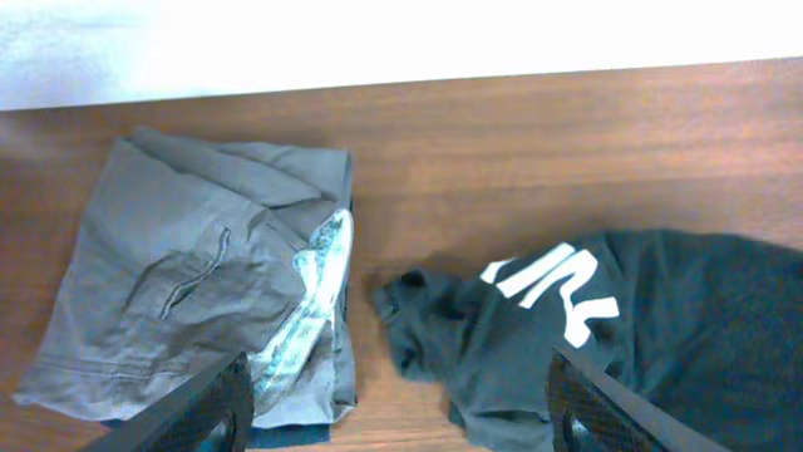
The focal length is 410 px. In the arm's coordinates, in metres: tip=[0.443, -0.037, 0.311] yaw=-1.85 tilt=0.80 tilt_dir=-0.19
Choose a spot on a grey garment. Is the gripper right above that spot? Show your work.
Grey garment: at (182, 290)
Where the gripper would land: (429, 370)
Offset right in the image ≈ -0.222 m
Offset up in the image ≈ 0.065 m
Image right, in the arm's axes = (cos(yaw), sin(yaw)) = (cos(-1.85), sin(-1.85)) = (-0.276, -0.961)
Image up, in the arm's axes = (-sin(yaw), cos(yaw)) = (0.961, -0.276)
Move = offset right × image right + offset up × image up = -0.222 × (-0.276, -0.961) + 0.065 × (0.961, -0.276) = (0.124, 0.195) m
New position = tip + move = (0.443, -0.037) + (0.124, 0.195) = (0.567, 0.158) m
Distance to move = √(0.124² + 0.195²) = 0.231 m
Lined up (within 0.02 m)? 0.231 ≥ 0.02, so no
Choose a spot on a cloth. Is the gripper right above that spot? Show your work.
Cloth: at (670, 303)
Where the gripper would land: (429, 370)
Offset right in the image ≈ 0.212 m
Offset up in the image ≈ 0.057 m
Image right, in the arm's axes = (cos(yaw), sin(yaw)) = (cos(-1.85), sin(-1.85)) = (-0.276, -0.961)
Image up, in the arm's axes = (-sin(yaw), cos(yaw)) = (0.961, -0.276)
Move = offset right × image right + offset up × image up = 0.212 × (-0.276, -0.961) + 0.057 × (0.961, -0.276) = (-0.004, -0.219) m
New position = tip + move = (0.443, -0.037) + (-0.004, -0.219) = (0.439, -0.256) m
Distance to move = √((-0.004)² + (-0.219)²) = 0.219 m
Lined up (within 0.02 m)? 0.219 ≥ 0.02, so no
